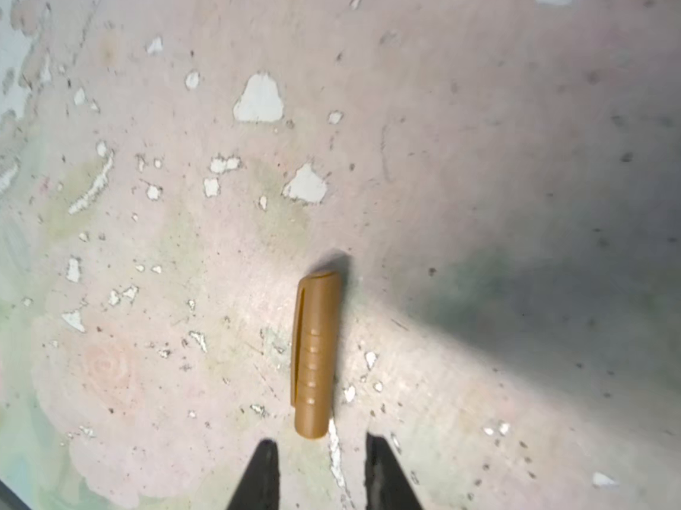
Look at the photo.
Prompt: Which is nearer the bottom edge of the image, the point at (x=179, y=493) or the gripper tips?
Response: the point at (x=179, y=493)

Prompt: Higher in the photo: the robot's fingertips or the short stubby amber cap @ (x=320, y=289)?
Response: the short stubby amber cap @ (x=320, y=289)

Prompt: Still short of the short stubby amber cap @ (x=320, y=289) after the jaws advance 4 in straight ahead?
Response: no

